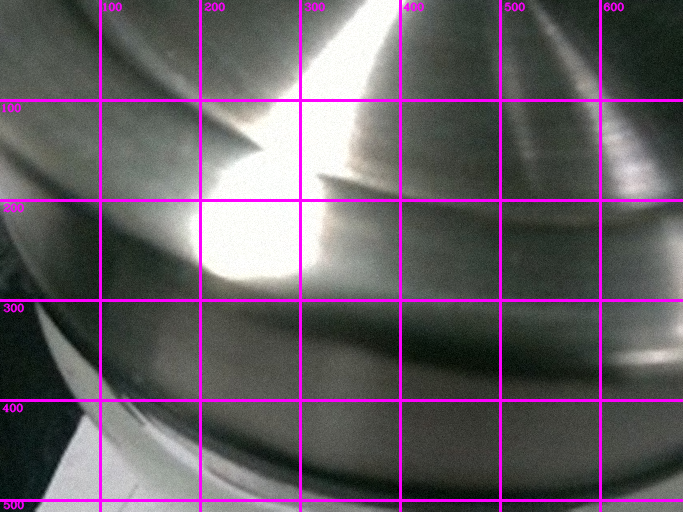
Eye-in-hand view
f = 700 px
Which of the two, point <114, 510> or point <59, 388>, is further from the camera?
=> Farther: point <114, 510>
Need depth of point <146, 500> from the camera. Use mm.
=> The camera is 177 mm from point <146, 500>.
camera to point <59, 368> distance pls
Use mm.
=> That's 86 mm.
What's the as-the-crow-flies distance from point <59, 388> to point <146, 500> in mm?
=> About 101 mm.
